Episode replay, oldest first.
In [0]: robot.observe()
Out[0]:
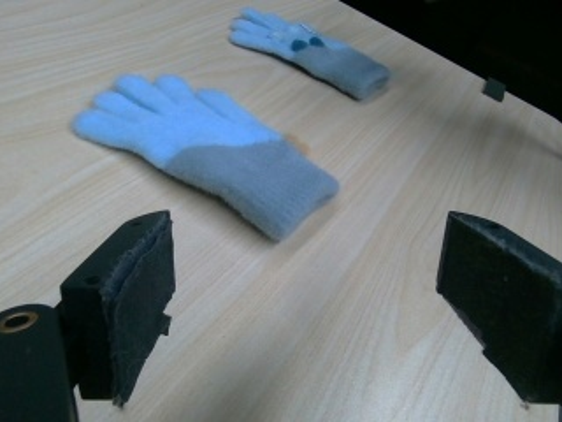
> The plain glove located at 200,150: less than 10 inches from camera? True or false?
True.
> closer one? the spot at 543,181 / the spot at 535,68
The spot at 543,181.
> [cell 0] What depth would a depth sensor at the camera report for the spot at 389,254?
7.7 inches.
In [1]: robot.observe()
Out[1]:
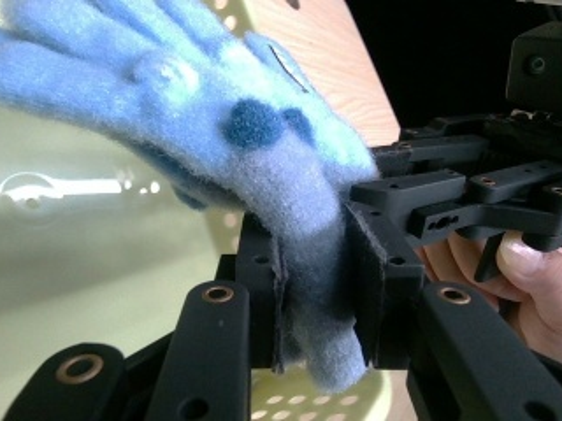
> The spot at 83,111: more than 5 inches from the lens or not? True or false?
False.
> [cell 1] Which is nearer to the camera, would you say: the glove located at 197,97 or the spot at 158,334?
The glove located at 197,97.
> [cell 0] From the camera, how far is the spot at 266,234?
7.1 inches.
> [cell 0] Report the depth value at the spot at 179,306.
5.7 inches.
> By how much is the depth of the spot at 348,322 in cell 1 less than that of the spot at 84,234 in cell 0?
2.4 inches.
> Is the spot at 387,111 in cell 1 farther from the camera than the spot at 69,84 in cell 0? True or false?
True.
